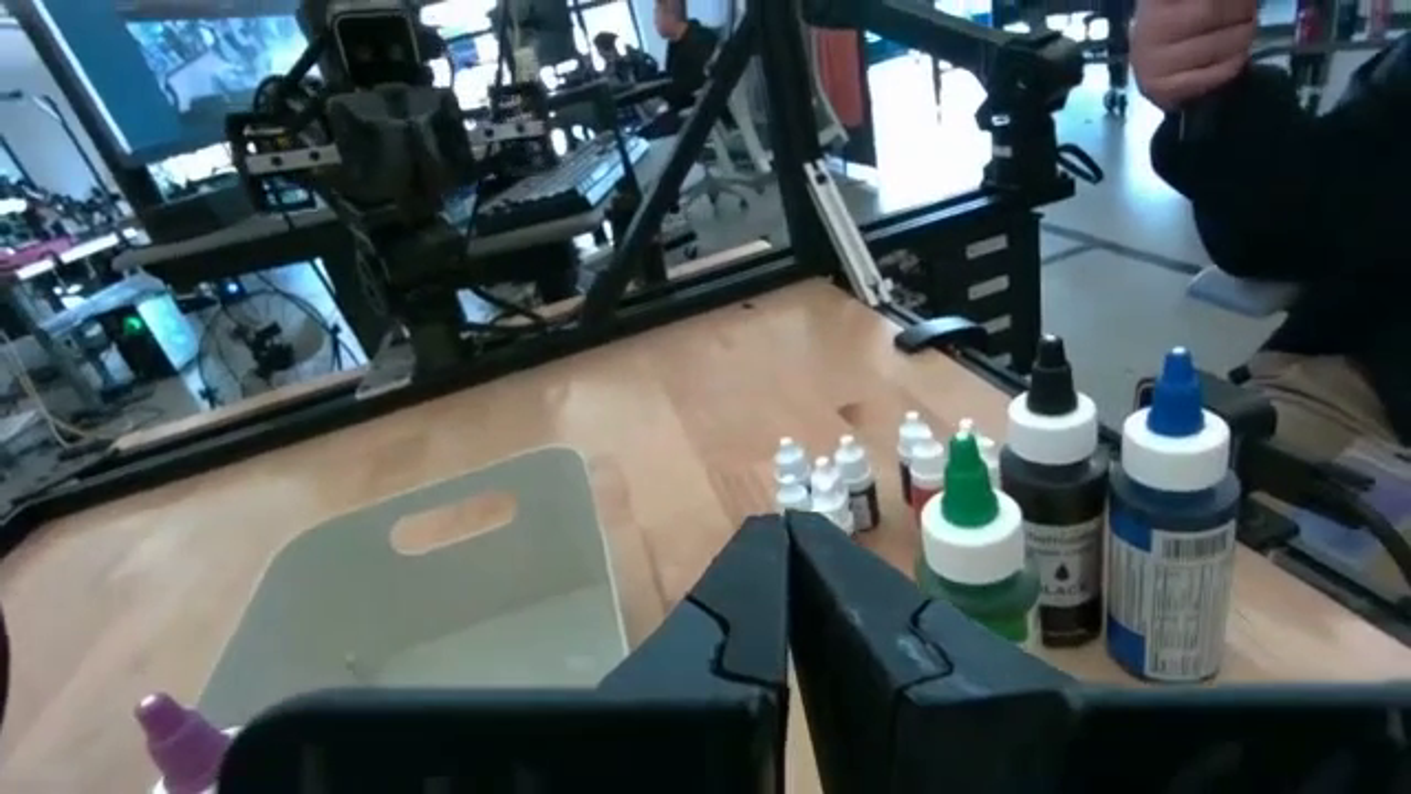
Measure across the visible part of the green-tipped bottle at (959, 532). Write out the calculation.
Real span ~ 2.6 cm
Edges: (922, 528), (1021, 539)
Span in the image = sqrt((1021 - 922)**2 + (539 - 528)**2) = 100 px
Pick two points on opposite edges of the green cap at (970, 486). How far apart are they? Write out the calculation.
Real span ~ 2.6 cm
Edges: (970, 433), (970, 526)
Span in the image = 526 - 433 = 93 px
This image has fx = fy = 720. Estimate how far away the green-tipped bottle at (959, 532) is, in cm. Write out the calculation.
Depth = focal length * real span / span in the image = 720 * 2.6 / 100 = 18.7 cm
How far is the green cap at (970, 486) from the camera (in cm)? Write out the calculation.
Depth = focal length * real span / span in the image = 720 * 2.6 / 93 = 20.1 cm
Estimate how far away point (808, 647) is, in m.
0.088
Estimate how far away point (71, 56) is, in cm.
92.3
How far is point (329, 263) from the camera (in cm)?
102.6
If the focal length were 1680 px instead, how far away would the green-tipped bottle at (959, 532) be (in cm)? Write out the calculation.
Depth = focal length * real span / span in the image = 1680 * 2.6 / 100 = 43.7 cm
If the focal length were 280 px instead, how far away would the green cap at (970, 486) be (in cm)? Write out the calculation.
Depth = focal length * real span / span in the image = 280 * 2.6 / 93 = 7.8 cm
